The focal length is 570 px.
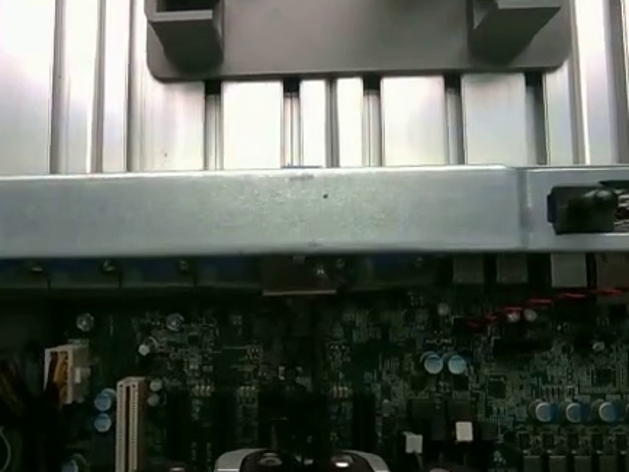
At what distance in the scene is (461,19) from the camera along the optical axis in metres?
0.294

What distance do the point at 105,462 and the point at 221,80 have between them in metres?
0.193

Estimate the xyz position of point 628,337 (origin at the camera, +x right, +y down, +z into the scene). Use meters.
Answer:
(0.136, 0.044, 0.261)

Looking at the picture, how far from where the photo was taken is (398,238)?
0.364 feet

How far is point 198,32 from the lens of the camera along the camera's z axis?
263mm

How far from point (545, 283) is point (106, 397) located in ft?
0.640

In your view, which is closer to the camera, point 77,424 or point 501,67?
point 77,424

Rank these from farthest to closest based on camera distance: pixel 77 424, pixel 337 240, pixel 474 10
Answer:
pixel 474 10
pixel 77 424
pixel 337 240

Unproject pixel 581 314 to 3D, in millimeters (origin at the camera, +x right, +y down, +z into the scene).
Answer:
(116, 34, 261)

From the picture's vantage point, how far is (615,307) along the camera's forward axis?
0.262 metres

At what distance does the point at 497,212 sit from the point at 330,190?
0.104 feet

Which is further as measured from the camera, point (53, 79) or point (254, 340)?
point (53, 79)

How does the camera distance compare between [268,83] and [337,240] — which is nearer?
[337,240]

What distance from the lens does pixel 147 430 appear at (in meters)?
0.248

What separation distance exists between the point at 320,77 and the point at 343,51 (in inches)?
0.67

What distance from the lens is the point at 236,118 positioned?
290 mm

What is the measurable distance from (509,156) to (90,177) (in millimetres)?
229

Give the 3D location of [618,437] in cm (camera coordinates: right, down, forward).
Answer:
(12.9, 8.6, 25.4)

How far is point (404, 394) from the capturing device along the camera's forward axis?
255mm

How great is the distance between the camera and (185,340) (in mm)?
255

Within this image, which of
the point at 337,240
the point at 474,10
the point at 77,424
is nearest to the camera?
the point at 337,240

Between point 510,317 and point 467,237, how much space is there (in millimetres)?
151

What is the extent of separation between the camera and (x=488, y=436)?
0.248 metres
